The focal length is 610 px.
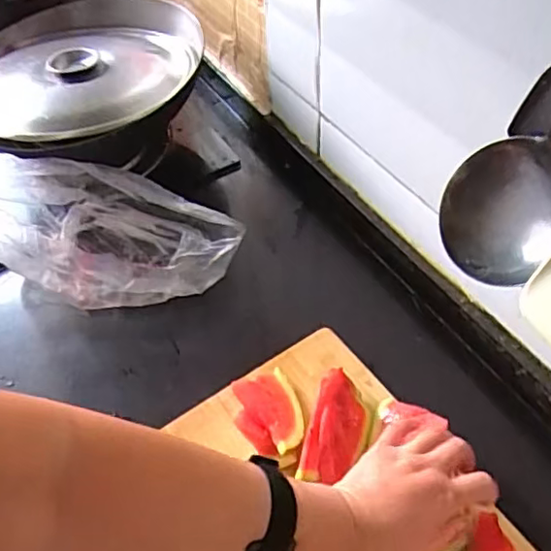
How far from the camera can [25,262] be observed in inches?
29.97

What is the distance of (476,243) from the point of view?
1.566 ft

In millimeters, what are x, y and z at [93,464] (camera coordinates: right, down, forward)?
(-97, 101, 333)

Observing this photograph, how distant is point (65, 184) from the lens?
2.574 ft

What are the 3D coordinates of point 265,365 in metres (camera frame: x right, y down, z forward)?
(-0.011, 0.096, 0.662)

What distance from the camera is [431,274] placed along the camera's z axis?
0.703 metres

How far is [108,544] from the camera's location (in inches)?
13.77

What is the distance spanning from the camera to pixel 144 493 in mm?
350

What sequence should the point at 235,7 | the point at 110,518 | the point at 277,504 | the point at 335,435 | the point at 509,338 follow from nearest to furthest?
the point at 110,518 → the point at 277,504 → the point at 335,435 → the point at 509,338 → the point at 235,7

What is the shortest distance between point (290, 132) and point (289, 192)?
0.086 m

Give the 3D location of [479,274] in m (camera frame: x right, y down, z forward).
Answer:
(0.159, -0.002, 0.475)

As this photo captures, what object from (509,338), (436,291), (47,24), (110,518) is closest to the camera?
(110,518)

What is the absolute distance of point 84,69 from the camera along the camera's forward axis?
32.26 inches

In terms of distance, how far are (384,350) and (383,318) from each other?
0.128 feet

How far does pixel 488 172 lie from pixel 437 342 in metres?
0.301

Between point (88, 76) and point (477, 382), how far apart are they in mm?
626

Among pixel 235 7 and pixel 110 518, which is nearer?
pixel 110 518

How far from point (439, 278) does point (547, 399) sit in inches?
6.59

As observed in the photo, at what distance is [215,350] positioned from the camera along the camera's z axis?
72.1cm

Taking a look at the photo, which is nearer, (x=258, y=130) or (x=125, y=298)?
(x=125, y=298)

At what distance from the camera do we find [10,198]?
772mm

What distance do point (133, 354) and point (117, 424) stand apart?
372 mm

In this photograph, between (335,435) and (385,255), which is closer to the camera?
(335,435)
